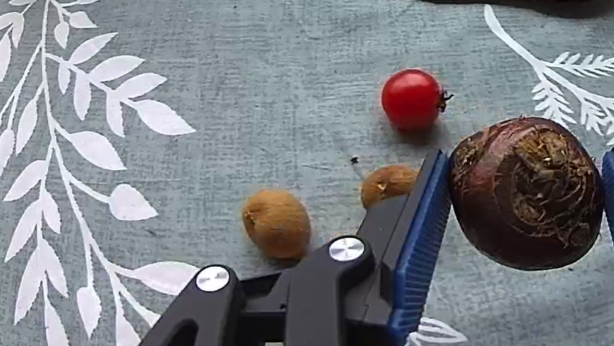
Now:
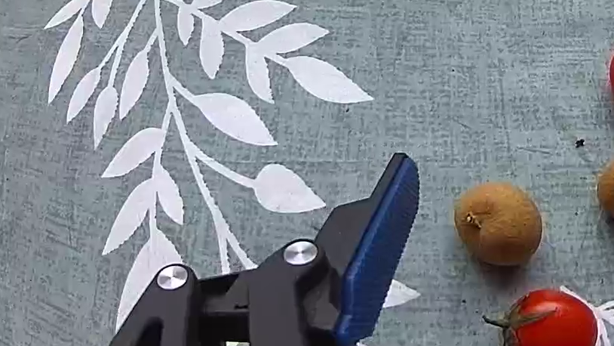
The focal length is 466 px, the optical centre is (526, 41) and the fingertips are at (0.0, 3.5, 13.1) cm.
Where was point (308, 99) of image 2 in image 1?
[149, 133]
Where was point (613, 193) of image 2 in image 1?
[368, 198]
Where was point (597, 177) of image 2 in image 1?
[362, 188]
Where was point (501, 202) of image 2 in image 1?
[270, 202]
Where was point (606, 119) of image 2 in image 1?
[382, 140]
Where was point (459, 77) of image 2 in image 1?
[262, 111]
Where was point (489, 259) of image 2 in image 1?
[270, 253]
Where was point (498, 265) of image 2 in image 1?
[277, 257]
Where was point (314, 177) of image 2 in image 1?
[150, 193]
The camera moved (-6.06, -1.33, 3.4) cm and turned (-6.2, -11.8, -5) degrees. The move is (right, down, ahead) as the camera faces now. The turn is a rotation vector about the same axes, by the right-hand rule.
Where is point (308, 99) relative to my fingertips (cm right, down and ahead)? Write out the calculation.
Match in image 1: (149, 133)
Lens distortion: too large to triangulate
Estimated depth ≈ 17.2 cm
Right of the camera ≈ -8.8 cm
Down from the camera ≈ 2.3 cm
Offset = (right, down, depth) - fingertips = (-8.8, 2.3, 17.2) - (0.0, 3.5, 13.1) = (-8.8, -1.2, 4.1) cm
Between the fingers? no
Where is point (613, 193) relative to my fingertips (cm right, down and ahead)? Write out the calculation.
Match in image 1: (368, 198)
Lens distortion: too large to triangulate
Estimated depth ≈ 15.2 cm
Right of the camera ≈ 3.0 cm
Down from the camera ≈ 5.2 cm
Offset = (right, down, depth) - fingertips = (3.0, 5.2, 15.2) - (0.0, 3.5, 13.1) = (3.0, 1.7, 2.1) cm
Between the fingers? no
